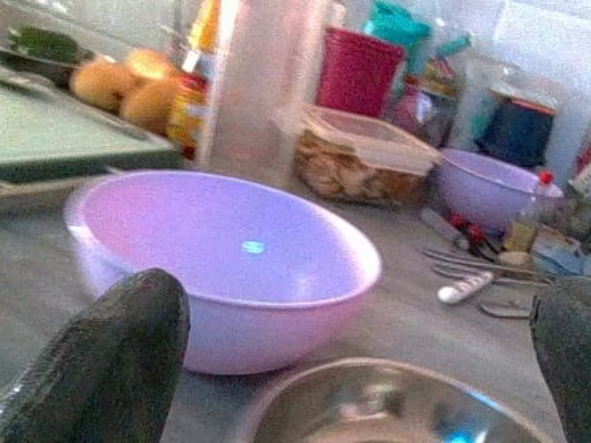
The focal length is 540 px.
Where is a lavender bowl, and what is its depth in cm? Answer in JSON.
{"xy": [276, 272], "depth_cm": 31.5}
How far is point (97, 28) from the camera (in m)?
0.951
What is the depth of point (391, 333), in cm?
31.9
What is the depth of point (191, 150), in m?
0.512
